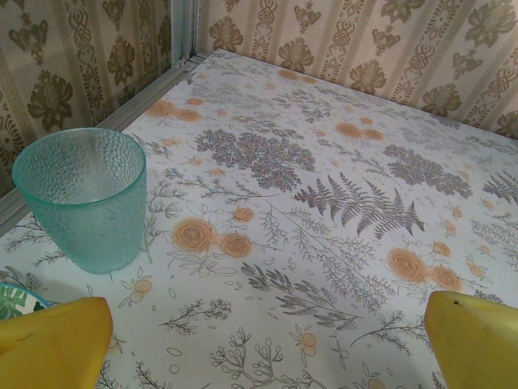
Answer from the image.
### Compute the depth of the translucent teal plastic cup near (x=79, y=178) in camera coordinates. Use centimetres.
24 cm.

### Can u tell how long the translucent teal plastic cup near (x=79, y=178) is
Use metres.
0.10 m.

